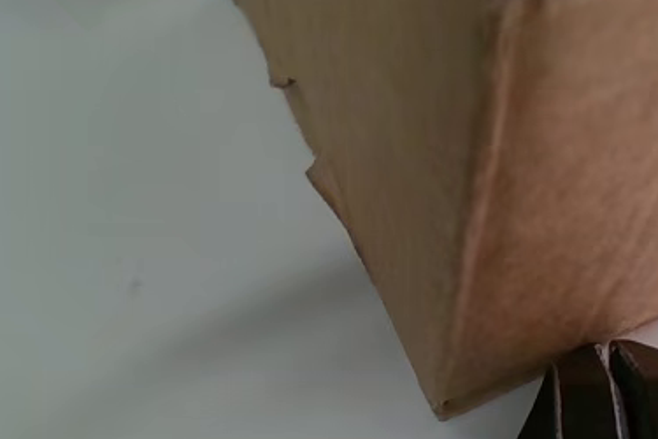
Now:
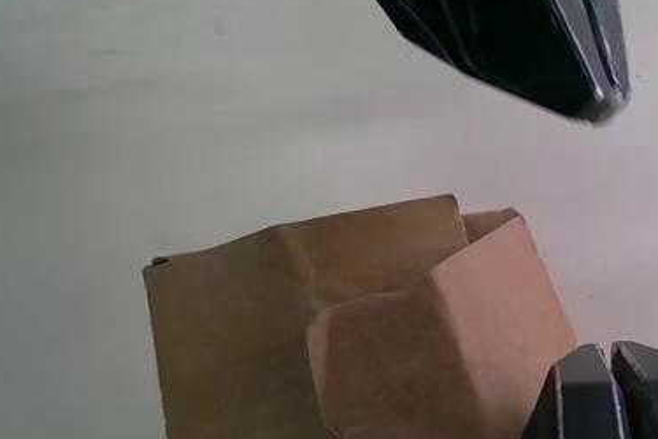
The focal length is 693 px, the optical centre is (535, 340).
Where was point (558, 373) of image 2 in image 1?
on the gripper
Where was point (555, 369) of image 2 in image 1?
on the gripper
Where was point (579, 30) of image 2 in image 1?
out of view
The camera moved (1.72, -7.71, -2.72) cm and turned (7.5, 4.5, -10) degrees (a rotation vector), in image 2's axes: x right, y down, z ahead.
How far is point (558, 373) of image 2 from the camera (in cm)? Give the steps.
In image 1: it moves with the camera, so can't triangulate
Depth by eye: about 9.4 cm
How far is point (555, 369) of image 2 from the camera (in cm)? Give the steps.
In image 1: it moves with the camera, so can't triangulate
Depth by eye: about 9.6 cm
